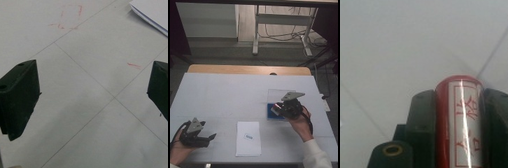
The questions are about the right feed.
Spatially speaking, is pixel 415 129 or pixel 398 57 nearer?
pixel 415 129

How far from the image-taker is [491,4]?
0.875ft

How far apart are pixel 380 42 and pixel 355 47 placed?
0.023 m

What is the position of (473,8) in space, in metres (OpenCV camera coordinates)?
(0.052, -0.079, 0.263)

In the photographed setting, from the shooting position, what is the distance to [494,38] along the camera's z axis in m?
0.241

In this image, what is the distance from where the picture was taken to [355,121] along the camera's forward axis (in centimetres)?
19.3

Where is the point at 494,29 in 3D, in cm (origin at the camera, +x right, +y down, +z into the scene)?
(7.1, -5.5, 24.7)

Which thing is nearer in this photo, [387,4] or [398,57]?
[398,57]

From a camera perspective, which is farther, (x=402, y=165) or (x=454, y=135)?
(x=454, y=135)

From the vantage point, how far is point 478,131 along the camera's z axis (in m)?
0.087

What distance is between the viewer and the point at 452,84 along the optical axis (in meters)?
0.096

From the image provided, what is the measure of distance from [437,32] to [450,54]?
2.9cm

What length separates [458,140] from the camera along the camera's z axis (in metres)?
0.085

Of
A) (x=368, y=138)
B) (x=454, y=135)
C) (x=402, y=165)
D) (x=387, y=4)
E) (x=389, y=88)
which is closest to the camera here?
(x=402, y=165)

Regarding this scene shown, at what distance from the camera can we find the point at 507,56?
228mm

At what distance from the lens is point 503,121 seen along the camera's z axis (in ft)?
0.249

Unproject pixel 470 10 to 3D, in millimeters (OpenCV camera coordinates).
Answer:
(49, -76, 261)

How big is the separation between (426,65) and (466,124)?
0.138 metres

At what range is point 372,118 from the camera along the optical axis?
19.5 cm

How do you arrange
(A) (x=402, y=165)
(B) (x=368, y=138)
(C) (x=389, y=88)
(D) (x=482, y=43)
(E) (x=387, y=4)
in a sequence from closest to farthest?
1. (A) (x=402, y=165)
2. (B) (x=368, y=138)
3. (C) (x=389, y=88)
4. (D) (x=482, y=43)
5. (E) (x=387, y=4)

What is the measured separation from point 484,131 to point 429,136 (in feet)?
0.082

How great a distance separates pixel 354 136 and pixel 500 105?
0.431 ft

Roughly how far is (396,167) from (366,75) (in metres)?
0.161
